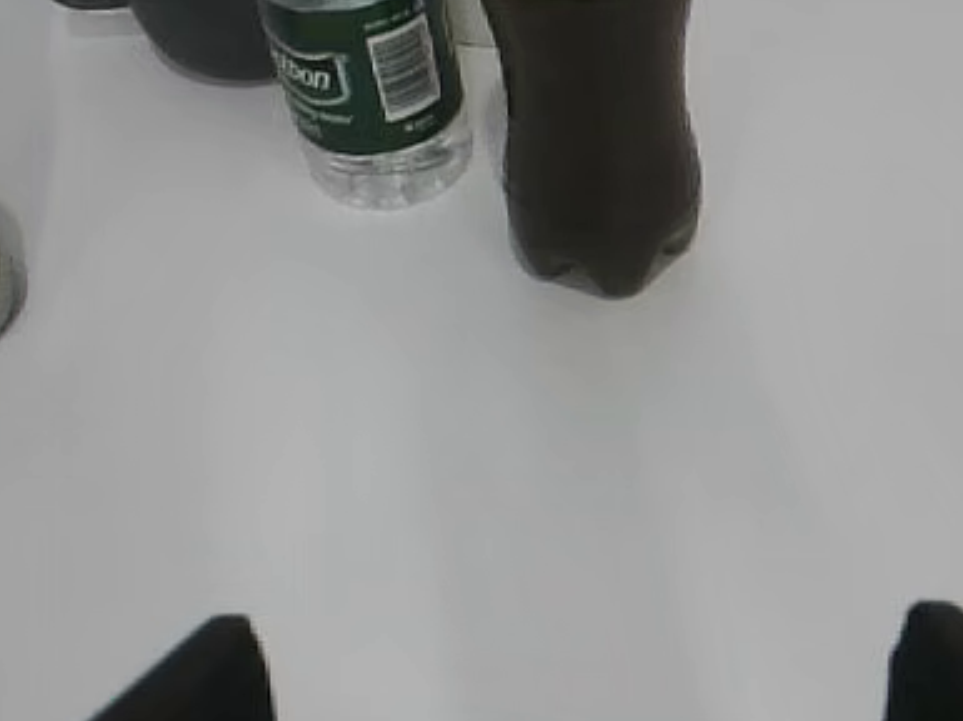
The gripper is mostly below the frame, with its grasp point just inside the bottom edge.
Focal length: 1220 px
Input: Compute the x-y correction (tool frame, no approach) needed to point the gripper at the cola bottle seen at (586, 83). (in millimetres) Roughly is fine.
Output: Right by 5 millimeters, then up by 30 millimeters.
Input: how far ahead along the gripper direction is the cola bottle seen at (586, 83)
(in millimetres) Roughly is fine.
Output: Approx. 213 millimeters.
